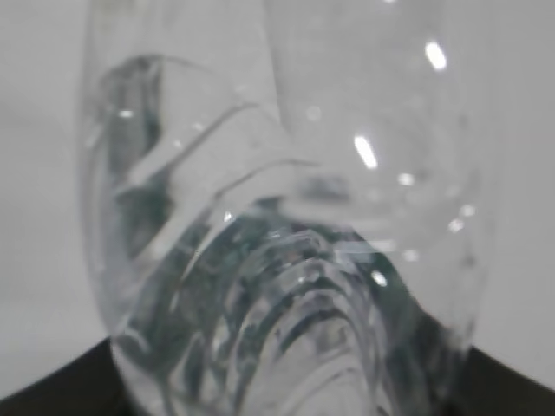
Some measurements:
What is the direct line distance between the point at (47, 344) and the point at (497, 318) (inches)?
12.7 inches
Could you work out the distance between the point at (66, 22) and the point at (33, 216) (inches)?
6.0 inches
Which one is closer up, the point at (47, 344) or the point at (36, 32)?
the point at (47, 344)
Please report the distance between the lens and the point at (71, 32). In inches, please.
13.2 inches
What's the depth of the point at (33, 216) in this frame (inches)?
12.1 inches
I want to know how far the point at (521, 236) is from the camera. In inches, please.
12.9 inches
